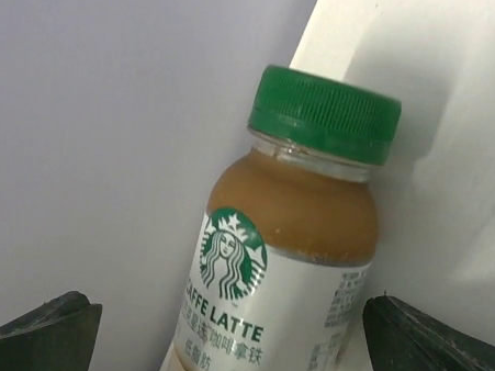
In image terms, the vertical direction the bottle must move to reach the green cap at pixel column 313, row 111 is up.
To avoid the bottle, the gripper should sidestep left.
In the image, the sideways direction away from the green cap at pixel column 313, row 111 for the gripper is left.
